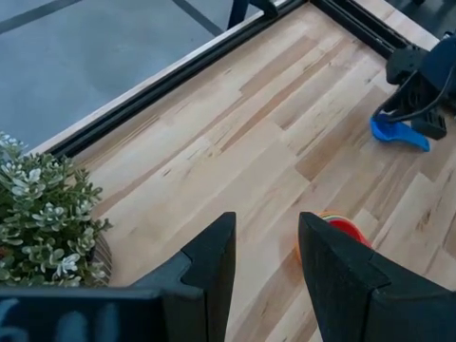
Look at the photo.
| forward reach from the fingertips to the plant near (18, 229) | 8.3 centimetres |
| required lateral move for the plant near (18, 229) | left |
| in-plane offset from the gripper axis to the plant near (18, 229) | 16.2 centimetres left / 5.0 centimetres down |
